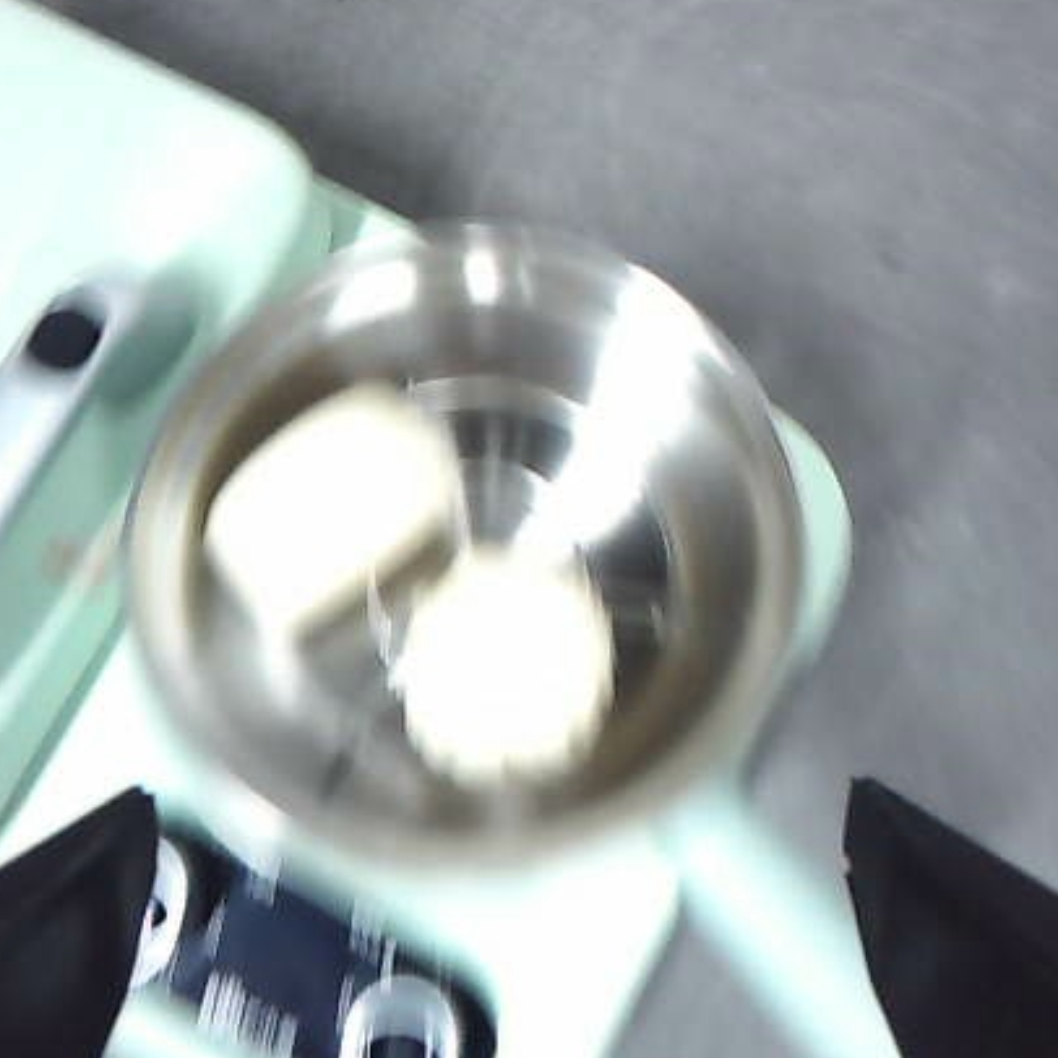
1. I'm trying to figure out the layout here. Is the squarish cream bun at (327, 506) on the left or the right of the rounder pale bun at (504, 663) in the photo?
left
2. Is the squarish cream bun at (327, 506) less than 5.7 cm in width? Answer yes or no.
Yes
